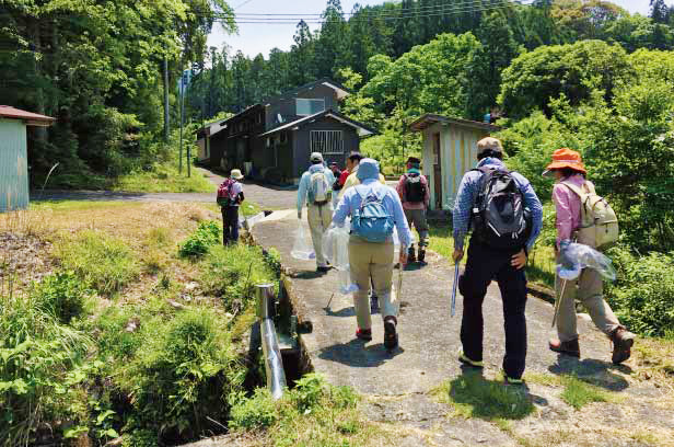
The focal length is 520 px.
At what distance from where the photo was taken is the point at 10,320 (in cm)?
491

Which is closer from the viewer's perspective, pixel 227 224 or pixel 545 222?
pixel 545 222

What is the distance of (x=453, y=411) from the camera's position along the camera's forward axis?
383 cm

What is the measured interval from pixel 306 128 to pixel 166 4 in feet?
35.2

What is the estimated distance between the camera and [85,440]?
5008 mm

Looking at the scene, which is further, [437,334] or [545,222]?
[545,222]

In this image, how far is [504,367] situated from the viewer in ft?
14.1

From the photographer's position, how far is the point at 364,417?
146 inches

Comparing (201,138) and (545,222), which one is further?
(201,138)

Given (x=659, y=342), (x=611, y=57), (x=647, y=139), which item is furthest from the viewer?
(x=611, y=57)

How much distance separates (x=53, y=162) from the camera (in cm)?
2173

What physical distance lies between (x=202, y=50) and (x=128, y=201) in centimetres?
1499

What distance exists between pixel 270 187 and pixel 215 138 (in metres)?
22.4

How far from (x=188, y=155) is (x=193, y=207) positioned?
13062 millimetres

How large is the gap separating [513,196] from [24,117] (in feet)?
39.6

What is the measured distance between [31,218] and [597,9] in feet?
266

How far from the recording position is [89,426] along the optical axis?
5.16 m

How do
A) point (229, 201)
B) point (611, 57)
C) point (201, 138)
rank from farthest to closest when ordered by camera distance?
point (201, 138), point (611, 57), point (229, 201)

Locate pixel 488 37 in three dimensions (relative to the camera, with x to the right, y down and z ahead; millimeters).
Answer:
(11419, -13974, 39500)

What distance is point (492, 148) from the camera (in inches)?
174

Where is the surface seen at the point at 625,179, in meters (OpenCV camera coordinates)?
(4.28, -0.66, 7.79)

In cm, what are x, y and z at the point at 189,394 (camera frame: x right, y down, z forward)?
(-145, 169, 518)

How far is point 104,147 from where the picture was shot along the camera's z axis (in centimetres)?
2411
